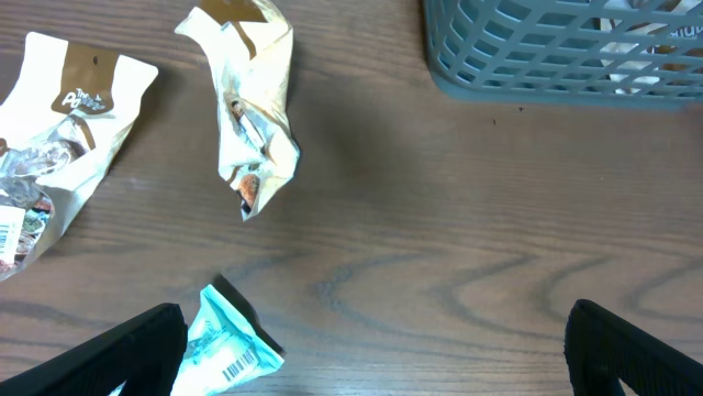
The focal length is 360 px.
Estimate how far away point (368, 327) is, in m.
0.311
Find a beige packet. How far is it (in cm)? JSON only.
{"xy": [69, 109], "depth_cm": 32.1}
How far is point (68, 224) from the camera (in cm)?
30.2
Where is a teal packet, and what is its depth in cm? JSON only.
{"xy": [227, 358], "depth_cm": 27.0}
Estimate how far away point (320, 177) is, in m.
0.343
